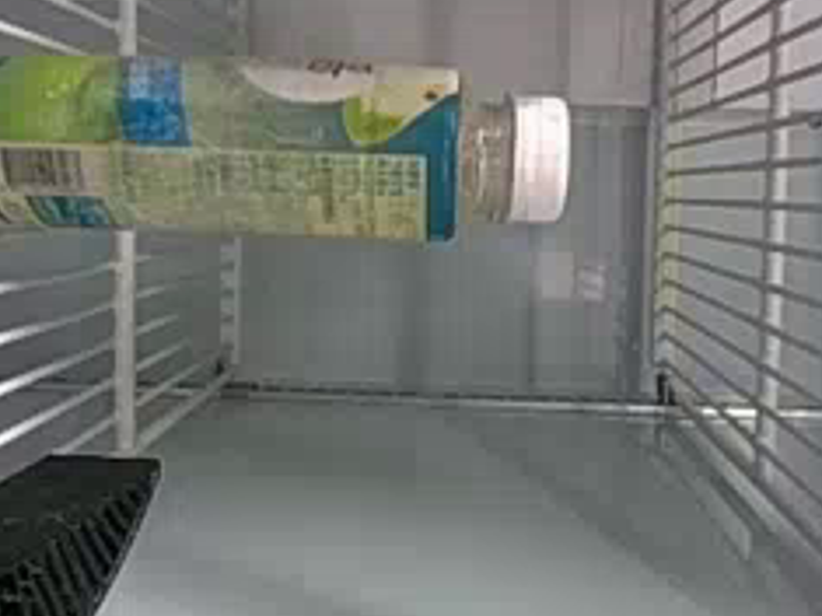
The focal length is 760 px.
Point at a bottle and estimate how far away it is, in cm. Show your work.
Pixel: (246, 145)
Edge pixels: (263, 231), (269, 63)
Apparent span = √((269 - 263)² + (231 - 63)²) = 168 px
Physical span ≈ 5.0 cm
Distance = focal length × physical span / apparent span = 760 × 5.0 / 168 = 22.6 cm
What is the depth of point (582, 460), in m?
0.383
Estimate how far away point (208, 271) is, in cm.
49.9
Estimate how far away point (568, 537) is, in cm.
29.5
